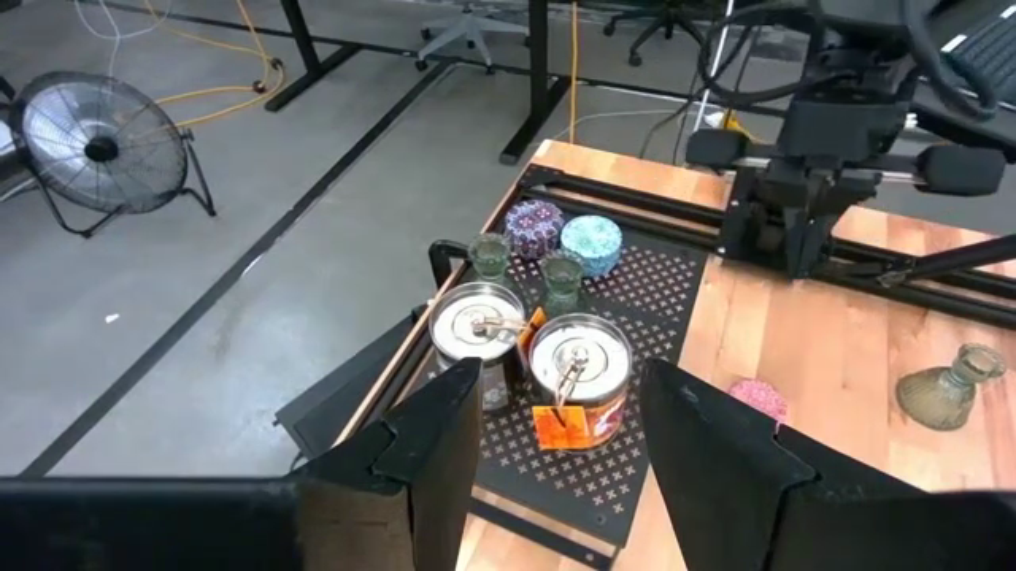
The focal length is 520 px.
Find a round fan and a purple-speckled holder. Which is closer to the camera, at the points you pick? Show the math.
Round fan: at (100, 141), depth ≈ 190.4 cm
Purple-speckled holder: at (534, 219), depth ≈ 54.7 cm
Depths: 54.7 < 190.4
Answer: purple-speckled holder
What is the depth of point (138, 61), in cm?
309.6
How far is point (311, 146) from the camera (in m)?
2.432
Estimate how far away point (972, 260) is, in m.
0.588
